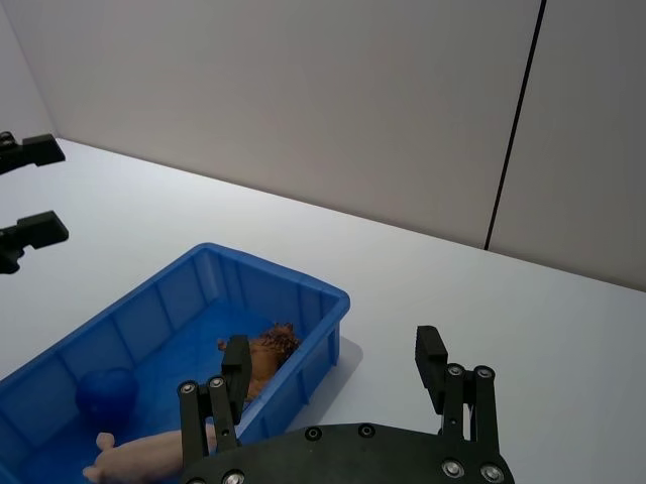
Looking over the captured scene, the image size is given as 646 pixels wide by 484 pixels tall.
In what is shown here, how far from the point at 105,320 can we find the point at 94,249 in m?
0.26

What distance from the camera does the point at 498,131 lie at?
1.412 ft

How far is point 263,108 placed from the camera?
1.904 feet

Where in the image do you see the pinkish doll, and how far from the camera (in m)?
(152, 454), 0.249 m

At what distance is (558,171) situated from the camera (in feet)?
1.38

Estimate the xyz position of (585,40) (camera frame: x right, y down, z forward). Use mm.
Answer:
(237, -181, 353)

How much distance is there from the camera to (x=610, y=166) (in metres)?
0.39

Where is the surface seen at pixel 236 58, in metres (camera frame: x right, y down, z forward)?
(-0.120, -0.261, 0.562)

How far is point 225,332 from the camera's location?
0.40 m

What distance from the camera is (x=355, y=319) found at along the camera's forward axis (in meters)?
0.41

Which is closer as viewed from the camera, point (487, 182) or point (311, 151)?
point (487, 182)

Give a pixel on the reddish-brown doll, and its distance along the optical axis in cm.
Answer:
[263,354], 33.9 cm

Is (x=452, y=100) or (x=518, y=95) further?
(x=452, y=100)

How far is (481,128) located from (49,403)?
18.96 inches

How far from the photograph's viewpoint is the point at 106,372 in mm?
319

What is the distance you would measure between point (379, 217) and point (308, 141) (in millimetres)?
149

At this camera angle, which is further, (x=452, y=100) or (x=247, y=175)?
(x=247, y=175)

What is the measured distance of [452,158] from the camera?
18.63 inches

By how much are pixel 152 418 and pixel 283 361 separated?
0.380ft
